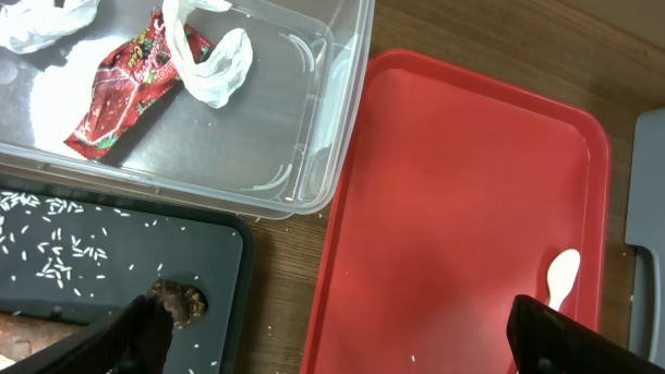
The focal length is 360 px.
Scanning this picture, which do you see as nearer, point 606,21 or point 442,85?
point 442,85

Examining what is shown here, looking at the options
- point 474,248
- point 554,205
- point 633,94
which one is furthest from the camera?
point 633,94

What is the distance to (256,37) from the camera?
12.50 inches

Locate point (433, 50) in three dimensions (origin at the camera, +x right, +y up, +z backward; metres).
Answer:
(0.105, 0.142, -0.365)

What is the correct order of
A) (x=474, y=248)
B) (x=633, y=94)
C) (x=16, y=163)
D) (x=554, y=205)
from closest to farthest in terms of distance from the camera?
1. (x=16, y=163)
2. (x=474, y=248)
3. (x=554, y=205)
4. (x=633, y=94)

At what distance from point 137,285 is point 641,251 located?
51.2 centimetres

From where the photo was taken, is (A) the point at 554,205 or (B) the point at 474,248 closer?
(B) the point at 474,248

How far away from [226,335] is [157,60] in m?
0.226

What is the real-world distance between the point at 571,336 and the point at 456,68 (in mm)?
325

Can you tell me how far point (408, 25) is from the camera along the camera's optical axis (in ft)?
1.185

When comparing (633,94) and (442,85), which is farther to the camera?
(633,94)

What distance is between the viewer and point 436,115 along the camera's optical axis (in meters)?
0.352

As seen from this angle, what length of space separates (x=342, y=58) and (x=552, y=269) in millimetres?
297

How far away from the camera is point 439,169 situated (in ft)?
1.140

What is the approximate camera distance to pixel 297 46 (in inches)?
12.82

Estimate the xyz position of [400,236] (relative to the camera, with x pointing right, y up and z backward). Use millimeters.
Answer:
(64, -46, -330)

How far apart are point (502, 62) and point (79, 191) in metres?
0.421

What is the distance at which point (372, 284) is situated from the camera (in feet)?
1.045

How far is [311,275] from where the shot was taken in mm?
310

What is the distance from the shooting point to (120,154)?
0.281m

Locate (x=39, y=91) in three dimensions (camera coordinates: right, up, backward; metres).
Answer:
(-0.224, 0.073, -0.273)

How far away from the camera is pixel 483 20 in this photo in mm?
385

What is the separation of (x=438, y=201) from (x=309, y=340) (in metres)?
0.175
